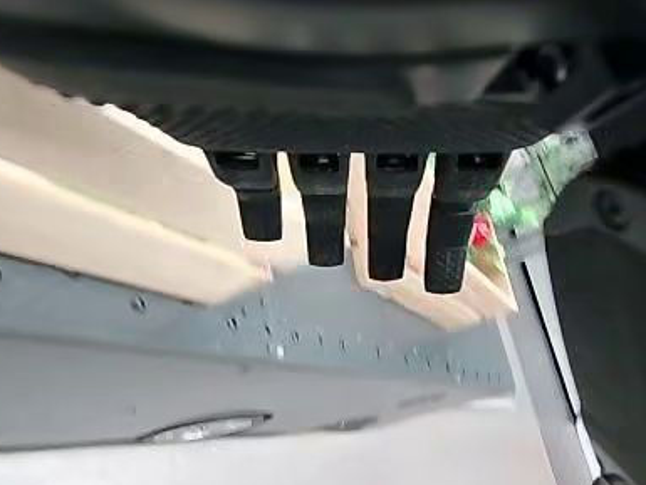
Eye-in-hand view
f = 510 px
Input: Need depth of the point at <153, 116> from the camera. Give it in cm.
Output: Roughly 7 cm
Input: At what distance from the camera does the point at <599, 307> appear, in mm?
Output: Roughly 71 mm
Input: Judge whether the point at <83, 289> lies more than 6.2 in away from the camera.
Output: Yes
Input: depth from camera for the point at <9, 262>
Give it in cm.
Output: Roughly 28 cm
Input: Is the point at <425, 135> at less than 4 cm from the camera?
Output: No
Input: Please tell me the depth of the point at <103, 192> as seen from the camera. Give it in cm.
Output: Roughly 25 cm
